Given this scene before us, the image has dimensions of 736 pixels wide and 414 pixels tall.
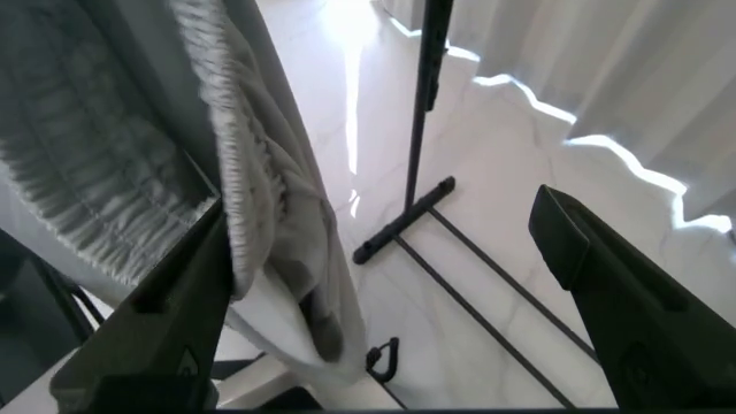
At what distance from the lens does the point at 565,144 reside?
124.7 centimetres

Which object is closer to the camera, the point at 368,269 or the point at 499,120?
the point at 368,269

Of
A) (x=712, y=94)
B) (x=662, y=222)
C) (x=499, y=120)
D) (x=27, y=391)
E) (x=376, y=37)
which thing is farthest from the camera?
(x=376, y=37)

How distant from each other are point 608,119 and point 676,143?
19.3cm

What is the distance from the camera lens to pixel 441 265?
41.68 inches

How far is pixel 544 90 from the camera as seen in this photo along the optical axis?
1.298 m

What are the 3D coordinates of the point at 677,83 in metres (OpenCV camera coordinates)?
(0.839, -0.325, 0.976)

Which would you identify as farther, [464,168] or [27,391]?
[464,168]

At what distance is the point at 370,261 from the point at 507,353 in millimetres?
431

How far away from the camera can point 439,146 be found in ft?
4.168

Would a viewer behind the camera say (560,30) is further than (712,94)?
Yes

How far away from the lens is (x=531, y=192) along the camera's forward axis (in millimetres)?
1152

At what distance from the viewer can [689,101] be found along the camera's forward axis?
974 millimetres

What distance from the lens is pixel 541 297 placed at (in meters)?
1.000

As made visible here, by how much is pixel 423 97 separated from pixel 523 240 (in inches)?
23.58

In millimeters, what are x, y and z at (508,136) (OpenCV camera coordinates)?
(499, -238, 1278)

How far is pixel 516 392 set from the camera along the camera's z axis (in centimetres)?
89.1

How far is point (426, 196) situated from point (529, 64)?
63.2cm

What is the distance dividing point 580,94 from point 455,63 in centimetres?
47.4

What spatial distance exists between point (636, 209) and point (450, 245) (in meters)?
0.588

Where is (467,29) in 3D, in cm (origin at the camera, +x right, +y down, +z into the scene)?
(39.2, -67.0, 140.7)

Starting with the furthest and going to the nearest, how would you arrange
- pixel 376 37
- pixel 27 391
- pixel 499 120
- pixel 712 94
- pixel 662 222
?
pixel 376 37 → pixel 499 120 → pixel 662 222 → pixel 712 94 → pixel 27 391

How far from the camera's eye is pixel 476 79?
1.415m
